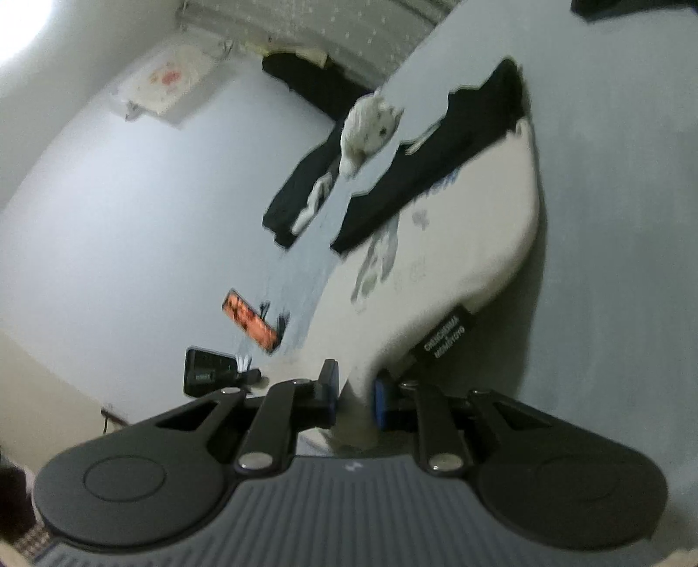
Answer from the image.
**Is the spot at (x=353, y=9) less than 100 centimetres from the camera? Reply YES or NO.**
NO

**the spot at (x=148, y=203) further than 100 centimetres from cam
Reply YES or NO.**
YES

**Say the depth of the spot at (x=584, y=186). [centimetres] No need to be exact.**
Roughly 15 centimetres.

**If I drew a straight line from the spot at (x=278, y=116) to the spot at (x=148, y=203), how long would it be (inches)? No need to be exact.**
They're about 49 inches apart.

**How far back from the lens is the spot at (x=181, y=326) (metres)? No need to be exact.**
Approximately 1.72 metres.

